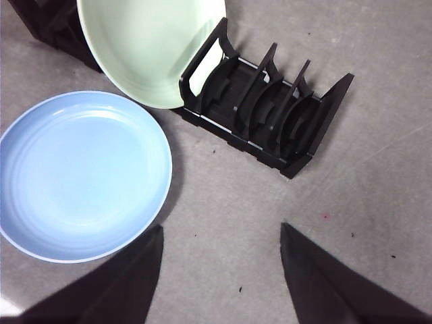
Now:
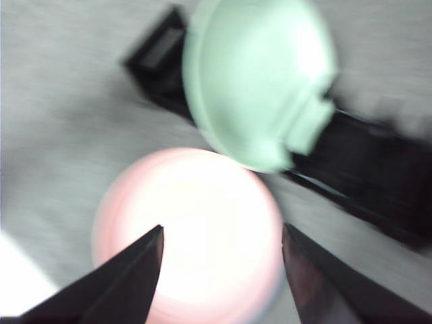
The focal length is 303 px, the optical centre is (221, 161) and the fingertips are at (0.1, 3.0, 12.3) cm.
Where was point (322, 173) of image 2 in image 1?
[212, 112]
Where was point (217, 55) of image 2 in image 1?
out of view
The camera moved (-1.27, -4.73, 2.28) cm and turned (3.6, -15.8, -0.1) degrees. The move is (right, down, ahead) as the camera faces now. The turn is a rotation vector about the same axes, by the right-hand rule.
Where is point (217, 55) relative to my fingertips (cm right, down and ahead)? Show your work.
Match in image 1: out of view, so can't triangulate
Estimated depth: about 31.1 cm
Right of the camera = (x - centre x) * depth / focal length = (217 - 221) * 31.1 / 303 = -0.4 cm
Down from the camera = (y - centre y) * depth / focal length = (55 - 161) * 31.1 / 303 = -10.9 cm
Offset = (right, down, depth) - fingertips = (-0.4, -10.9, 31.1) - (0.1, 3.0, 12.3) = (-0.5, -13.9, 18.8) cm
Between the fingers? no
